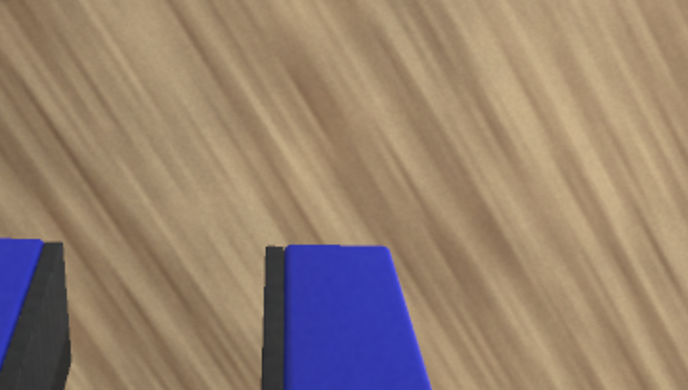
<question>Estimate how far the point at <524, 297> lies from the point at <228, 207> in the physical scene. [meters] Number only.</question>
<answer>0.074</answer>
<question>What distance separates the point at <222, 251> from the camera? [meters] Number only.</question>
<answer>0.280</answer>
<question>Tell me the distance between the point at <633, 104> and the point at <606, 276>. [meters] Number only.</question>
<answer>0.043</answer>
